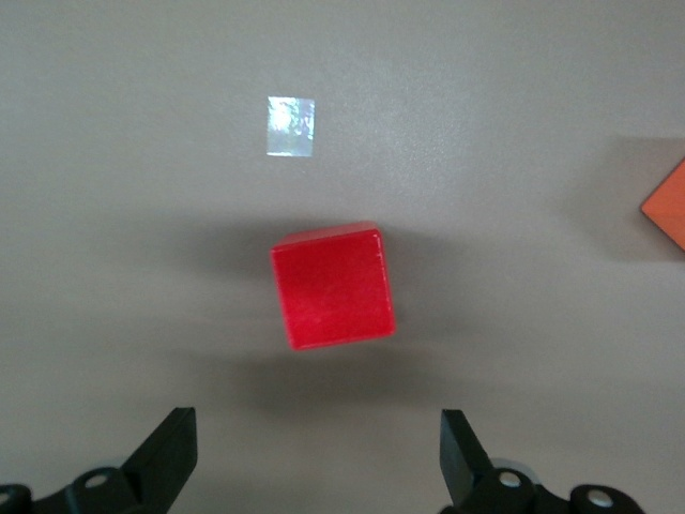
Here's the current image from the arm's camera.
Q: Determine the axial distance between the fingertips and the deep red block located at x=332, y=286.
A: It's 1 inch.
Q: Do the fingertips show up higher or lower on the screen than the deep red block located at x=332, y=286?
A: In the photo, the fingertips appear lower than the deep red block located at x=332, y=286.
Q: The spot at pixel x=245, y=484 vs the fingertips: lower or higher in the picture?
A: The spot at pixel x=245, y=484 is lower in the picture.
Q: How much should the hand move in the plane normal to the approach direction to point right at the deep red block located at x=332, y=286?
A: Move 0.4 centimetres right and 5.0 centimetres up.
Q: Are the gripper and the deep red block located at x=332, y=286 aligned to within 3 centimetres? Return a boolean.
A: False
